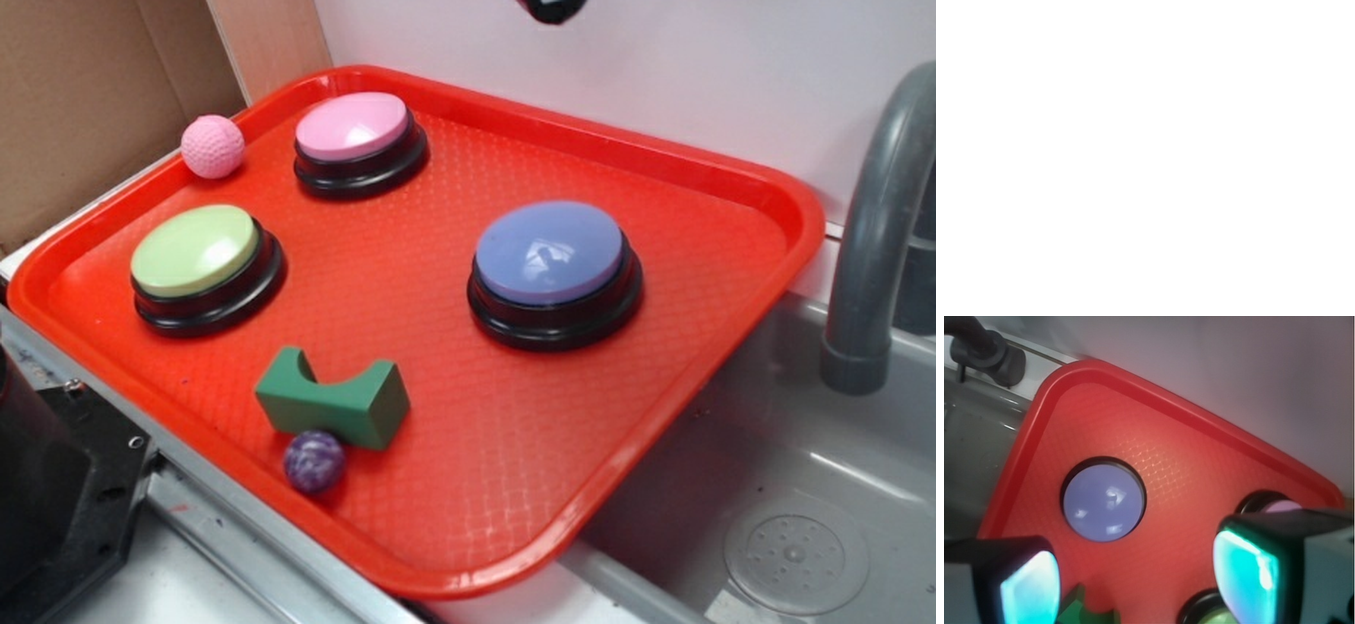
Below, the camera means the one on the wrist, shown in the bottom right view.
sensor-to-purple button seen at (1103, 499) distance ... 7.5 in
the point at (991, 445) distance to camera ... 8.3 in
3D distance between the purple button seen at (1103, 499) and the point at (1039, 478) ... 2.8 in
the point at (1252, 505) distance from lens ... 8.7 in
